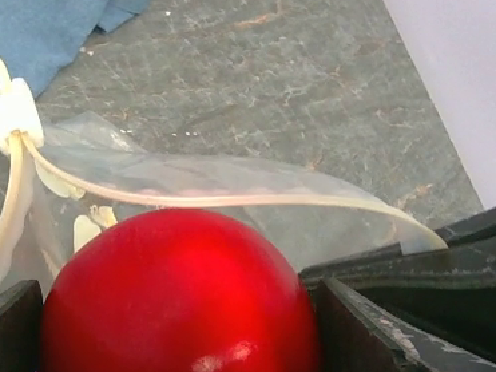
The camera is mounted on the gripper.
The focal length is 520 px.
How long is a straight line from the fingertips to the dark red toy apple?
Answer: 42 mm.
